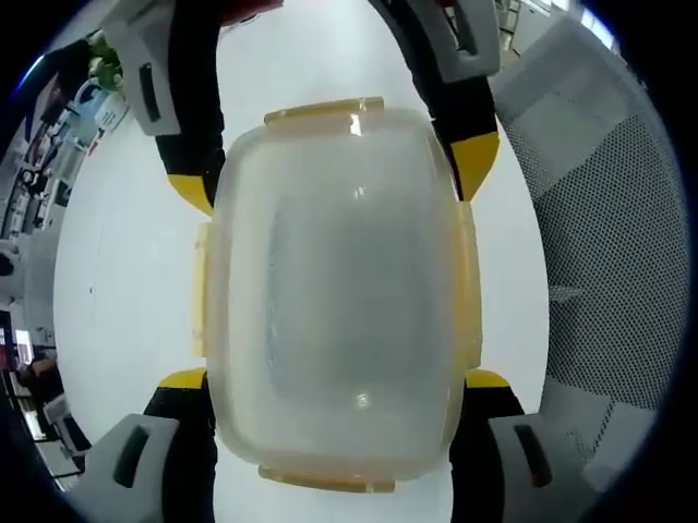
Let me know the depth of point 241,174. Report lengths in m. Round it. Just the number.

0.10

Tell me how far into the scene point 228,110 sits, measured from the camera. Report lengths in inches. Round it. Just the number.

8

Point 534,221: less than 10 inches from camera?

Yep.

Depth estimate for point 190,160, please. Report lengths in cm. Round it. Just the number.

7

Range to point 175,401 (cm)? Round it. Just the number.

5

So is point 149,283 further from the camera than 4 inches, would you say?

Yep.

